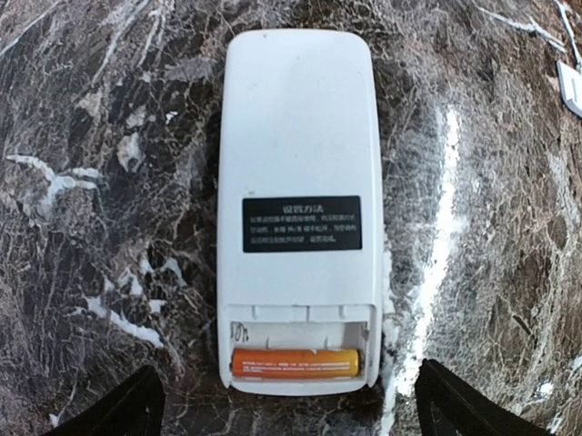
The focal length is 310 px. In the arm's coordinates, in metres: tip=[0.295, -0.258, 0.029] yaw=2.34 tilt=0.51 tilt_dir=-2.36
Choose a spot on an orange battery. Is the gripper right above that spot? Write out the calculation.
Orange battery: at (269, 363)
Where the gripper would land: (291, 380)
Gap right in the image ≈ -0.007 m
Gap up in the image ≈ 0.006 m
Image right, in the arm's axes = (cos(yaw), sin(yaw)) = (cos(2.34), sin(2.34)) = (-0.696, 0.718)
Image up, in the arm's axes = (-sin(yaw), cos(yaw)) = (-0.718, -0.696)
Move = gap right × image right + gap up × image up = -0.007 × (-0.696, 0.718) + 0.006 × (-0.718, -0.696) = (0.001, -0.009) m
New position = tip + move = (0.295, -0.258) + (0.001, -0.009) = (0.296, -0.267) m
Length of the move = √(0.001² + (-0.009)²) = 0.009 m
Lined up (within 0.02 m)? 0.009 < 0.02, so yes
